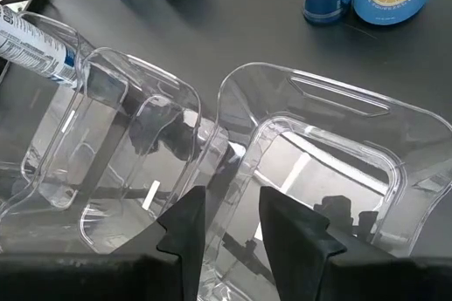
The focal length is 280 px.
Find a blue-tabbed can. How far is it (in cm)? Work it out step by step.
Pixel: (329, 12)
Edge pixels: (304, 5), (350, 5)
Apparent span = 350 - 304 = 46 px
Physical span ≈ 4.8 cm
Distance from the camera = focal length * physical span / apparent span = 280 * 4.8 / 46 = 29.2 cm
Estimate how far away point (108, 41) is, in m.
0.468
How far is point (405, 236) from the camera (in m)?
0.255
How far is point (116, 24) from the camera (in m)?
0.469
